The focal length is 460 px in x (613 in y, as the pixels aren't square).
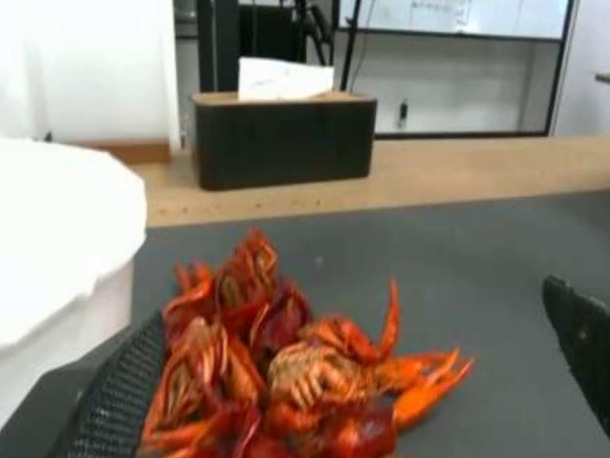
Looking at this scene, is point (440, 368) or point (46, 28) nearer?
point (440, 368)

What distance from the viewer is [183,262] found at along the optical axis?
1.336 ft

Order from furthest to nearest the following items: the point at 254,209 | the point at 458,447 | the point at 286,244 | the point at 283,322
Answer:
the point at 254,209 > the point at 286,244 > the point at 283,322 > the point at 458,447

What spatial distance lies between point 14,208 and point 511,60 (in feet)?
11.551

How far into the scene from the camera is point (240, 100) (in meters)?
0.561

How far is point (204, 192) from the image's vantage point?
0.557 meters

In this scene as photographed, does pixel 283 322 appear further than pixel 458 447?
Yes

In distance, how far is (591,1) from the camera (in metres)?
2.880

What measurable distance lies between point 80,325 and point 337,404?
12.2 cm

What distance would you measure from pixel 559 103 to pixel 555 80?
0.147m

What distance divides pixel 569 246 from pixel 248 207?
0.346 m

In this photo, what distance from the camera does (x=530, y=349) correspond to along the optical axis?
32.1 centimetres

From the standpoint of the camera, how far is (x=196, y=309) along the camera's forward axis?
305 mm

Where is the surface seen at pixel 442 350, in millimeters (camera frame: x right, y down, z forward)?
(97, 65, 317)

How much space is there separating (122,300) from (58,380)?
0.126m

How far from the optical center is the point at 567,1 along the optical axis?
2.943m

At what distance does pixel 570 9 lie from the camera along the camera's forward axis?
294.7 cm

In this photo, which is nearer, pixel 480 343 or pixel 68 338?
pixel 68 338

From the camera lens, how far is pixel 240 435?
213 mm

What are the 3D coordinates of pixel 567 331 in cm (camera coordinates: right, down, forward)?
(6.3, 1.9, 10.7)

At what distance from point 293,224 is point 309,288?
115mm

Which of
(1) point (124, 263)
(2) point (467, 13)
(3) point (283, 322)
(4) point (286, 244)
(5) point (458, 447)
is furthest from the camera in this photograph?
(2) point (467, 13)

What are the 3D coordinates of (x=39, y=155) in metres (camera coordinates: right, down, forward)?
(-0.175, -0.036, 0.303)
